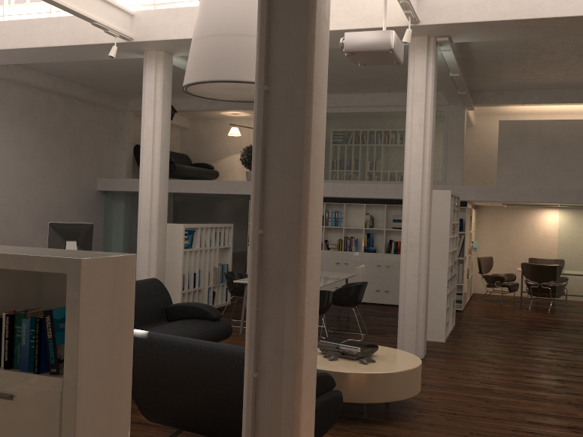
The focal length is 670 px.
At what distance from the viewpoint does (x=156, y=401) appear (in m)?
5.67

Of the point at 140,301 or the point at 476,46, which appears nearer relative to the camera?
the point at 140,301

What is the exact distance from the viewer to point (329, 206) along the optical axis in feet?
56.8

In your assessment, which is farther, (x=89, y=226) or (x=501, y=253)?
(x=501, y=253)

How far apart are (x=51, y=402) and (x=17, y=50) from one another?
10.3 meters

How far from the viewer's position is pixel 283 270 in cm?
438

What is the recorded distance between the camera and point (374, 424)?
7039 mm

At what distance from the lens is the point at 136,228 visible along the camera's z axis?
1871 centimetres

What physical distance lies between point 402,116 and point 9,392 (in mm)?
14543

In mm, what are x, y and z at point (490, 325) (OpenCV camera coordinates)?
(4177, 2239, 14050)

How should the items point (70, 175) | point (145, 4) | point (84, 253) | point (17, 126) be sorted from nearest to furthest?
1. point (84, 253)
2. point (145, 4)
3. point (17, 126)
4. point (70, 175)

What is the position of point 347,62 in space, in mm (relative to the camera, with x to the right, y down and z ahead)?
(1154, -3203, 13685)

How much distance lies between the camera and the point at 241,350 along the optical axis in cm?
515

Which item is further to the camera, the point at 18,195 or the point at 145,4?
the point at 18,195

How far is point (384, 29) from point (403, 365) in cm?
377

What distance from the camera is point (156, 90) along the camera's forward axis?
11.9m

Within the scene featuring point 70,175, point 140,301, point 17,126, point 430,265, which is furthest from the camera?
point 70,175

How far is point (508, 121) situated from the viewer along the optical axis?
16587mm

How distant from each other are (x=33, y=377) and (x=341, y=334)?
911 cm

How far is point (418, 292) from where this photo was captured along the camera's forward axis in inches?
409

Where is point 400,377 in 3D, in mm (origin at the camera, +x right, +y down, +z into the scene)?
(1153, 1686, 7070)

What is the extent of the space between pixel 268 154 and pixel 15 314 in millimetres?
1838

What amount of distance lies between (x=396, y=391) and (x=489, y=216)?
13924mm
